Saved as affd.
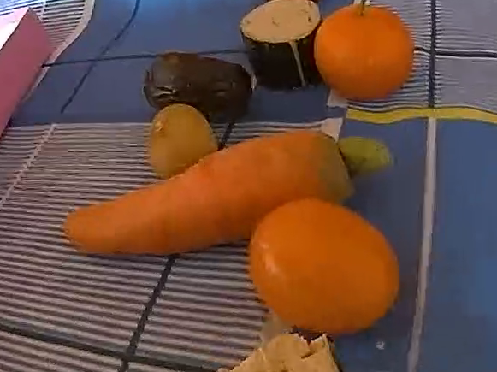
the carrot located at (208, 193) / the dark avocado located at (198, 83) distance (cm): 6
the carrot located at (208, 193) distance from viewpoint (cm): 15
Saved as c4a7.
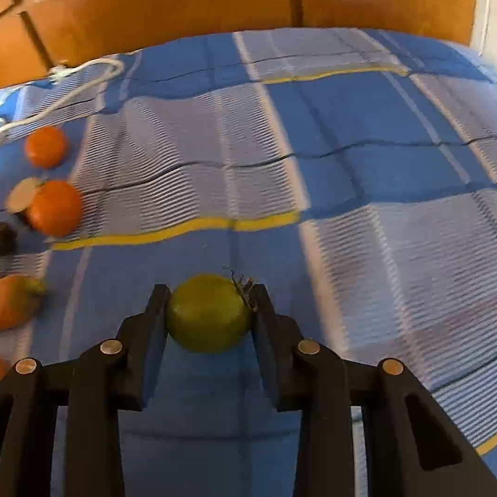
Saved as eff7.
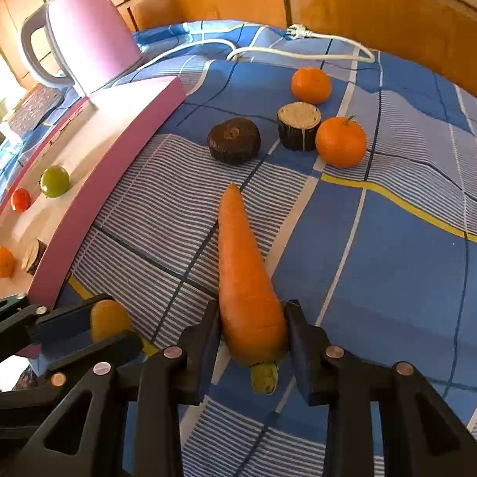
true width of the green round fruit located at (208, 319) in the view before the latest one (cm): 3
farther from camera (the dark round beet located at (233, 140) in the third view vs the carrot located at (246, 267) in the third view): dark round beet
